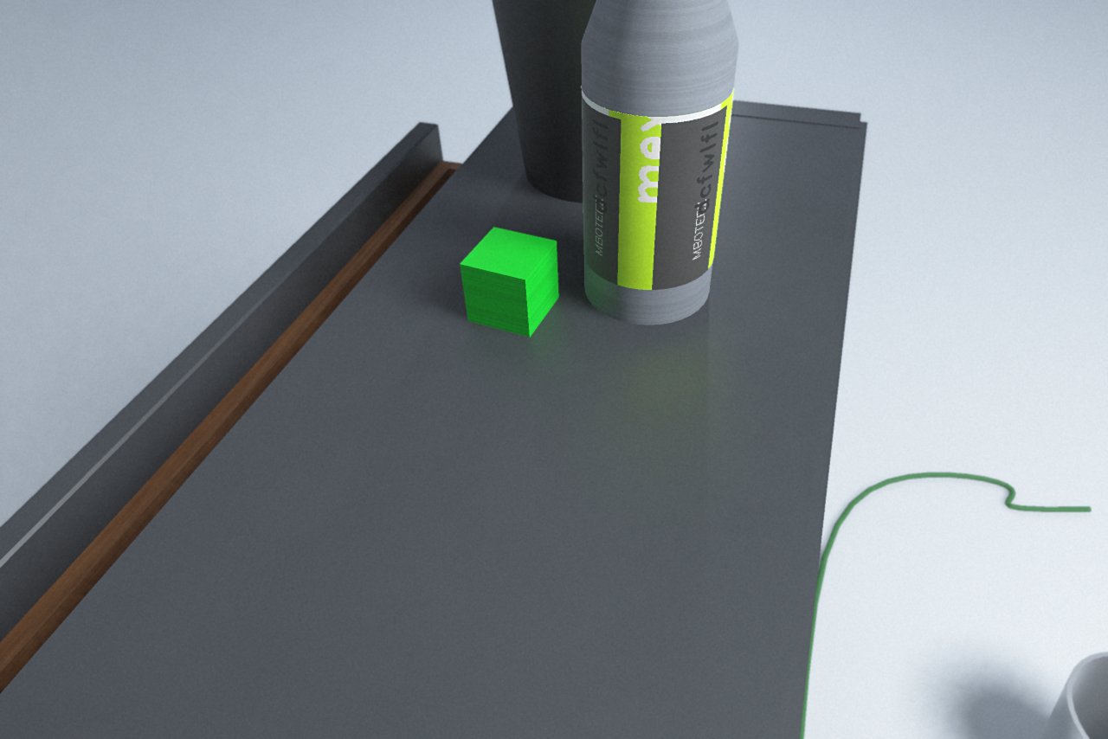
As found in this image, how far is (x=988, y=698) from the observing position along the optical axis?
58.8 cm

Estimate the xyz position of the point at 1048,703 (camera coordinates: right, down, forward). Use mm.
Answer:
(370, 250, 583)

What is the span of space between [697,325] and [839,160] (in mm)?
137

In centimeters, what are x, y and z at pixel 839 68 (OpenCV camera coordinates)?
(53.5, -56.4, 146.3)

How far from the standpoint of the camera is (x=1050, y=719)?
1.693 feet

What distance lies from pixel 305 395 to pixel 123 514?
0.269ft

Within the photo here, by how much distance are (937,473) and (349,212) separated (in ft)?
2.03

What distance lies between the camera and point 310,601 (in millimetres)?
194

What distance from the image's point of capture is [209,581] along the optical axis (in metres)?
0.20

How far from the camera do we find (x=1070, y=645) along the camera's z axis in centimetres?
61.6

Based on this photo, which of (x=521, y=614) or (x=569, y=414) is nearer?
(x=521, y=614)

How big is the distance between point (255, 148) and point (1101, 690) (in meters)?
1.31

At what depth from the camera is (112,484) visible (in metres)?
0.26

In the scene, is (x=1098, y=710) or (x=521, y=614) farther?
(x=1098, y=710)

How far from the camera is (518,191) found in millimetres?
339

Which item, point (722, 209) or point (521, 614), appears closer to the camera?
point (521, 614)

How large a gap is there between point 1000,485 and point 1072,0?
149.1 cm

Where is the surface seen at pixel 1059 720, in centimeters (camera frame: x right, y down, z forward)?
(32.1, 22.3, 49.6)

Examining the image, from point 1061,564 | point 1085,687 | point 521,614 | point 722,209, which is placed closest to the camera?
point 521,614

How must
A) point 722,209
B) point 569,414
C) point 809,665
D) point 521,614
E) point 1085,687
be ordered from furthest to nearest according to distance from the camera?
1. point 809,665
2. point 1085,687
3. point 722,209
4. point 569,414
5. point 521,614

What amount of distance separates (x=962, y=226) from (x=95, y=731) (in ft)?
3.73

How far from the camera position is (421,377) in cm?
25.3

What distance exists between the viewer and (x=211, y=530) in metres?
0.21
